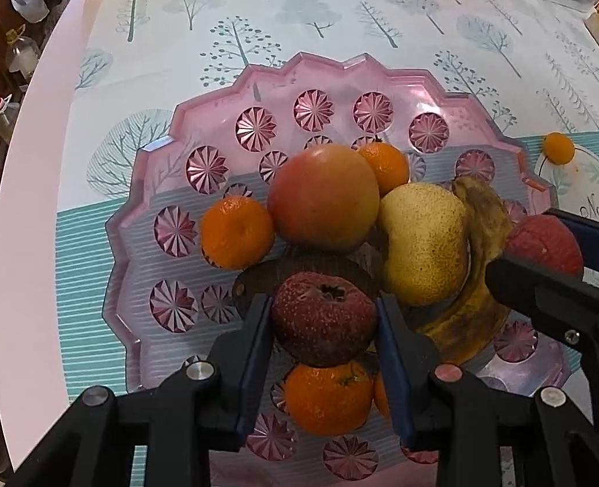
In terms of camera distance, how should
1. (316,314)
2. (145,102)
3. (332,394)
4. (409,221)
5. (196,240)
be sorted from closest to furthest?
(316,314)
(332,394)
(409,221)
(196,240)
(145,102)

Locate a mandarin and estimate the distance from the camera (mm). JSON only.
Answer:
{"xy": [328, 398], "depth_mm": 155}

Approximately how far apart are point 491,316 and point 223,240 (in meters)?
0.155

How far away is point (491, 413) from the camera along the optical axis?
62 millimetres

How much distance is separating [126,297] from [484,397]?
6.22 inches

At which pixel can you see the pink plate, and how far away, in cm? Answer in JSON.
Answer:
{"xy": [136, 194], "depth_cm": 17.8}

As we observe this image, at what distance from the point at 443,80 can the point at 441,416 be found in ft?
1.130

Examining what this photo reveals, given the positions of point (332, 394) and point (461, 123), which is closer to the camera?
point (332, 394)

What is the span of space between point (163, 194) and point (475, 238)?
186mm

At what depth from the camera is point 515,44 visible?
369 mm

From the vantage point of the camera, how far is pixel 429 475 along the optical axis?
0.468 feet

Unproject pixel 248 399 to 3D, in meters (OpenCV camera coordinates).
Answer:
(-0.012, 0.037, 0.078)

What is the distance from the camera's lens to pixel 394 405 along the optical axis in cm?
8.2

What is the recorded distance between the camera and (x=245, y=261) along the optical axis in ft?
0.625

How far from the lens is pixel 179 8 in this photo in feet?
1.082

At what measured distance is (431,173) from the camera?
0.790 ft

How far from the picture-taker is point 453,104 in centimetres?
22.0

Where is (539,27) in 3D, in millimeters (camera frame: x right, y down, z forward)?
(394, -349, 405)

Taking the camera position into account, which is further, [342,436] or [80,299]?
[80,299]
